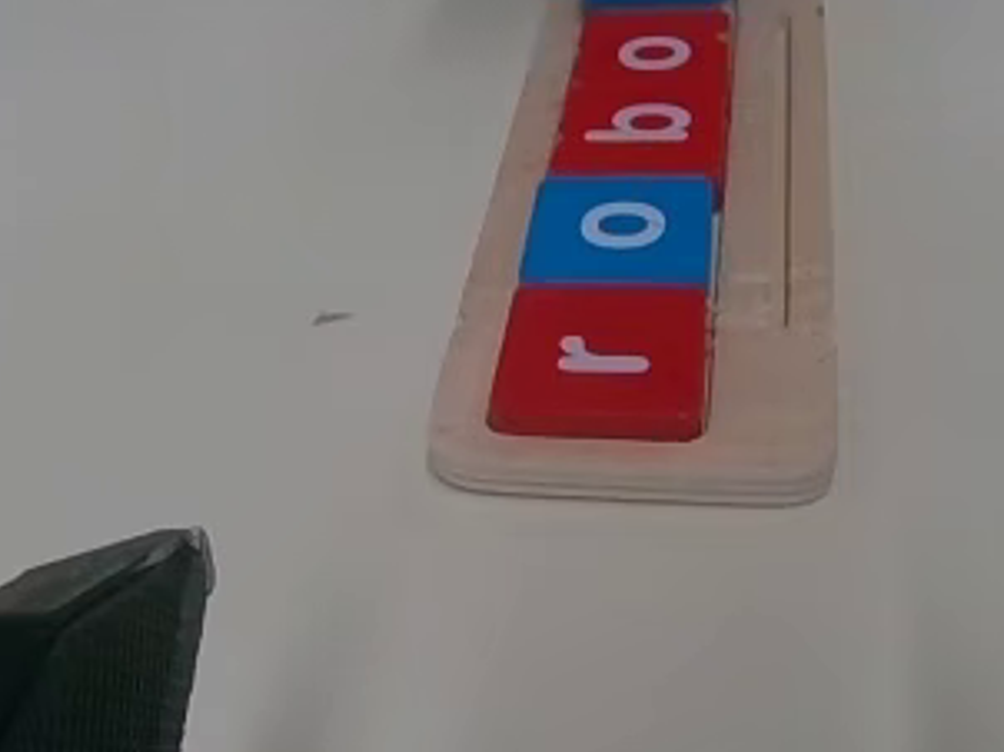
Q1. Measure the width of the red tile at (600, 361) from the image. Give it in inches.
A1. 1.2 inches

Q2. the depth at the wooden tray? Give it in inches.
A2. 7.5 inches

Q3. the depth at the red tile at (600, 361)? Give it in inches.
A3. 7.8 inches

